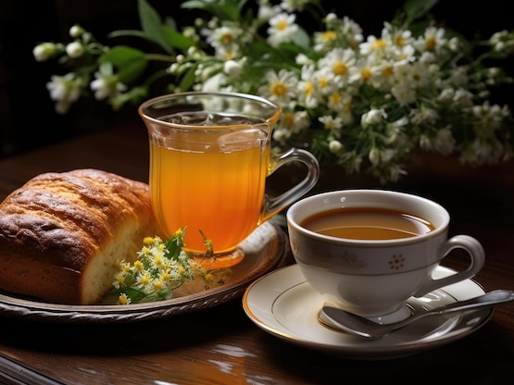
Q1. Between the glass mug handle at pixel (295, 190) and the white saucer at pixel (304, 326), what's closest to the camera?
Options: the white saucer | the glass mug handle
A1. the white saucer

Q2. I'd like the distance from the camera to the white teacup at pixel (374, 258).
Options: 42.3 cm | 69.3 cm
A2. 69.3 cm

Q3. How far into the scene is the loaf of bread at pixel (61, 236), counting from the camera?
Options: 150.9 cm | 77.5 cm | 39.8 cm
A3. 77.5 cm

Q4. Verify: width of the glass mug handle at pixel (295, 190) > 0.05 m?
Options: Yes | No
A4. No

